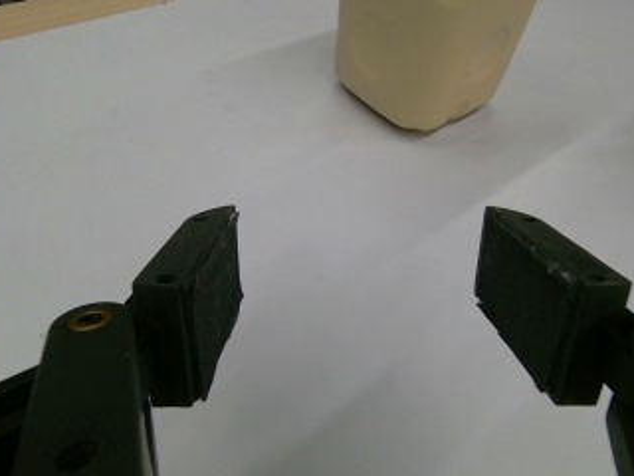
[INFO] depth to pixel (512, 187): 0.225 m
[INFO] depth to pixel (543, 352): 0.082 m
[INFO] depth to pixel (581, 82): 0.296 m
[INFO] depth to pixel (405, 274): 0.187 m
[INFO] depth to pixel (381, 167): 0.229 m
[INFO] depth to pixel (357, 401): 0.152 m
